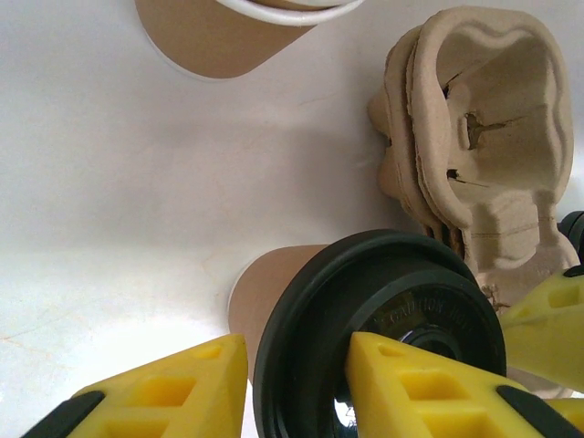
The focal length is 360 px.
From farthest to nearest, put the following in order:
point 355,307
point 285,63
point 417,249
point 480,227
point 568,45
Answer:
point 568,45
point 285,63
point 480,227
point 417,249
point 355,307

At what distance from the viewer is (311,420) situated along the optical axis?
90 mm

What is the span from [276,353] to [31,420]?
12.8 cm

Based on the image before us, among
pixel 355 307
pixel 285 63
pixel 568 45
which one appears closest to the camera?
pixel 355 307

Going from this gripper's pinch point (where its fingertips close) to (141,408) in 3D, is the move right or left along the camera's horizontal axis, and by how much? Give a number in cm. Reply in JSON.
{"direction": "left", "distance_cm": 2.7}

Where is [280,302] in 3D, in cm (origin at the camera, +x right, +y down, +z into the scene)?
(-0.3, 2.4, 10.1)

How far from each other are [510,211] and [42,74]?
22.0 cm

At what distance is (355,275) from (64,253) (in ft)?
0.42

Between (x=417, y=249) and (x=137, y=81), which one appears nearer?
(x=417, y=249)

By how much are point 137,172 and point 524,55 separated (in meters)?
0.21

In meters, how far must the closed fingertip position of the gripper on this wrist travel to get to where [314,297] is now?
0.02

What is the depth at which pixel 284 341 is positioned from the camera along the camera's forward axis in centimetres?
9.7

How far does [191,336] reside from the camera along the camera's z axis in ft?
0.58

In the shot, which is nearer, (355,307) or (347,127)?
(355,307)

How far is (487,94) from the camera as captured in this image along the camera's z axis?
0.21m

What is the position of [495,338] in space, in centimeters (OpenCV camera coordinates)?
(6.4, 3.8, 11.2)

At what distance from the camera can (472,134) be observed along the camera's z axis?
0.22 metres

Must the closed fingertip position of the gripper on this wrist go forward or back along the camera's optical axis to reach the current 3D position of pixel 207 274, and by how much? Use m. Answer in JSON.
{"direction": "forward", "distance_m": 0.086}

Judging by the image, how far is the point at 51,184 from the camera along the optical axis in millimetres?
151

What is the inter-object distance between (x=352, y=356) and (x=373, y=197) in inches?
5.73

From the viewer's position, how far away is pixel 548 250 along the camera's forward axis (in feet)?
0.65

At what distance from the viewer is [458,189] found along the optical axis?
188 millimetres

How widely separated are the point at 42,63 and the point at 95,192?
5.7 centimetres

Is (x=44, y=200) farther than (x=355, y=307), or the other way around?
(x=44, y=200)

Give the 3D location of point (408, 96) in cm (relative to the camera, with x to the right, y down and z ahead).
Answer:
(5.0, -5.3, 15.4)

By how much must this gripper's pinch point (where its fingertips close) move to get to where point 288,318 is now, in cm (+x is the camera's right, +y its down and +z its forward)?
(-0.3, -0.8, 0.4)

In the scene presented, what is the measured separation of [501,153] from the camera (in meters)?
0.21
